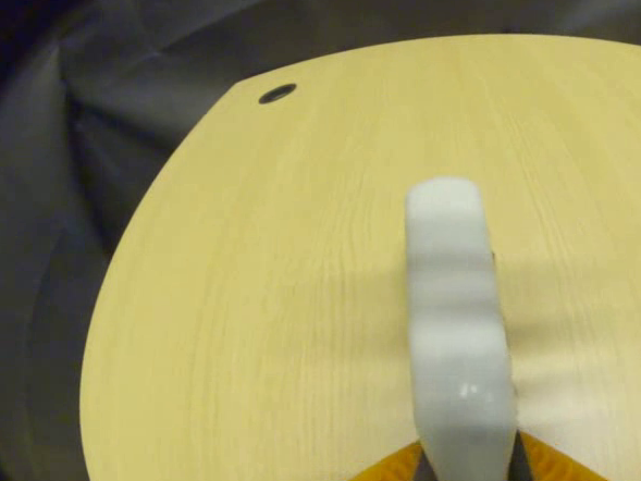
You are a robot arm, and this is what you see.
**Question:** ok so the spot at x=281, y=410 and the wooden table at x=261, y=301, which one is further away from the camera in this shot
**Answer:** the wooden table at x=261, y=301

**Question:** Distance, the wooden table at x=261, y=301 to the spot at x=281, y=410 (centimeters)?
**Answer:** 8.1 cm

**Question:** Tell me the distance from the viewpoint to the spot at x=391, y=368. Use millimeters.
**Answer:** 166 mm

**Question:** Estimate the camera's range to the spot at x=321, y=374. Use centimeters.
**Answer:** 18.0 cm

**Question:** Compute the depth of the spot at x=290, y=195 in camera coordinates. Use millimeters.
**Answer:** 290 mm

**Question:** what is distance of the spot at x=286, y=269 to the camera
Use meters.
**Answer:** 0.238 m

